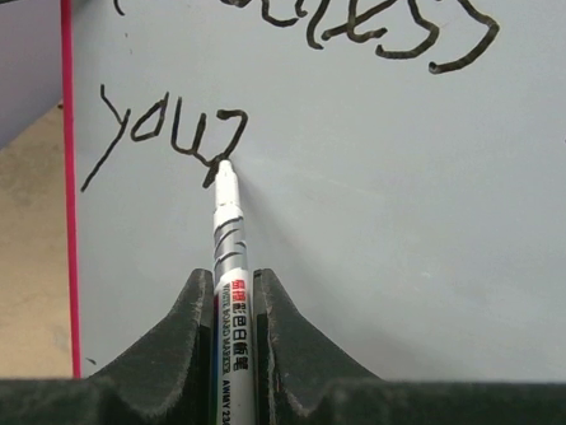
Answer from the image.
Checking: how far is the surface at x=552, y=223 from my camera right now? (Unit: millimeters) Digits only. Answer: 154
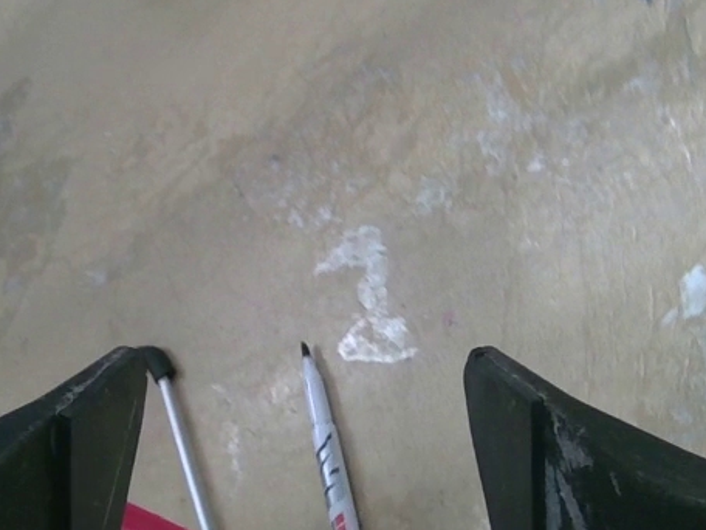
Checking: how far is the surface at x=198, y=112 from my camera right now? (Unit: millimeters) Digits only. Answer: 352
